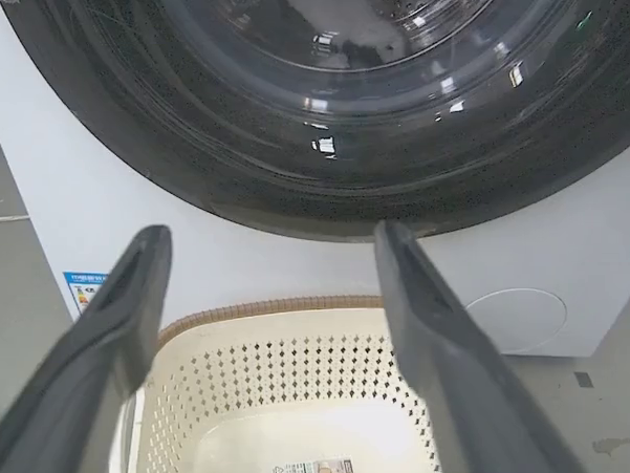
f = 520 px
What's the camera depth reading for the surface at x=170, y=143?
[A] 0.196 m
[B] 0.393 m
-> B
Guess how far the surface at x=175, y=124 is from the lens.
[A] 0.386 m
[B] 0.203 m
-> A
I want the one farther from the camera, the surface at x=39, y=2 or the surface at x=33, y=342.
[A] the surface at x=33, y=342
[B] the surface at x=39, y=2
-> A
